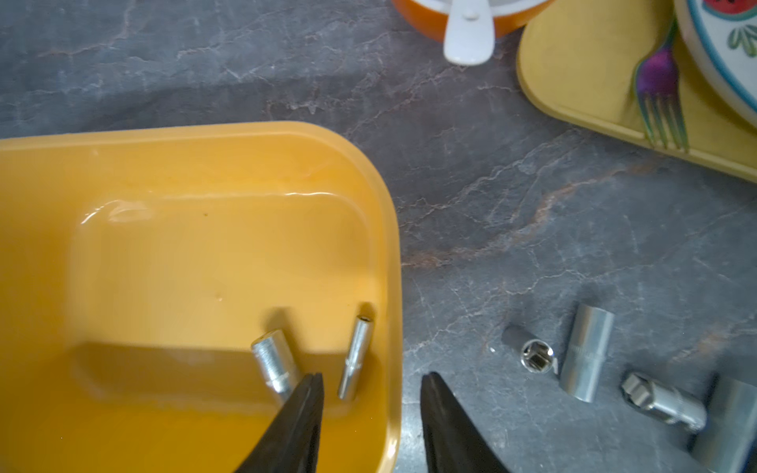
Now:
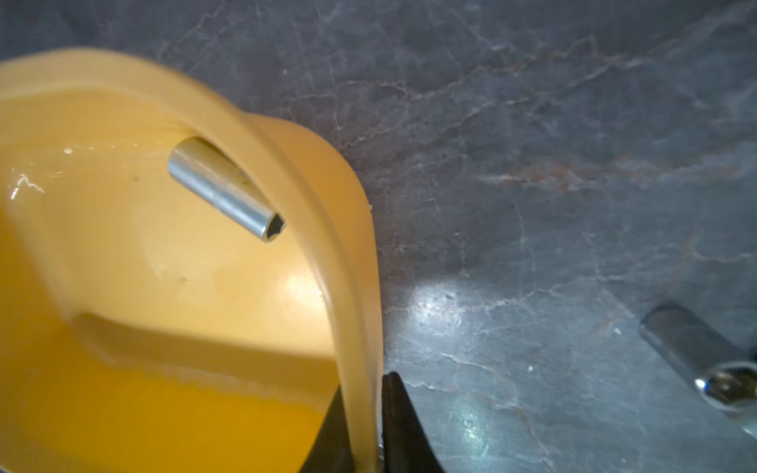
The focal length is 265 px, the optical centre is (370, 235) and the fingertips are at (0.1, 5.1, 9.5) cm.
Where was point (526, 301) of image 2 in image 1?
[436, 340]
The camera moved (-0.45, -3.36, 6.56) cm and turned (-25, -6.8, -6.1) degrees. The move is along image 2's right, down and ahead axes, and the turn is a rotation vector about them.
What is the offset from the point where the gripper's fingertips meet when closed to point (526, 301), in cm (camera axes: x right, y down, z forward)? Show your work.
In image 1: (436, 340)
Lens distortion: small
With the camera's turn undone = (436, 340) rotated by (25, 6.8, 6.1) degrees = (459, 228)
Shift in y = 228 - 301 = -73 px
Pixels from centre = 228 - 235 = -7 px
Depth = (focal length × move down - pixels from centre × move ahead) / shift = (265 × (-3.36) - (-7) × 6.56) / (-73) = (-890.4 - (-45.92)) / (-73) = -844.48 / (-73) = 11.6 cm
Right of the camera ≈ 6.9 cm
Down from the camera ≈ 2.7 cm
From the fingertips = (right, down, depth) - fingertips = (6.9, 2.7, 11.6) - (0.1, 5.1, 9.5) = (6.8, -2.4, 2.1) cm
If I closed now, would that point be between the fingertips? no
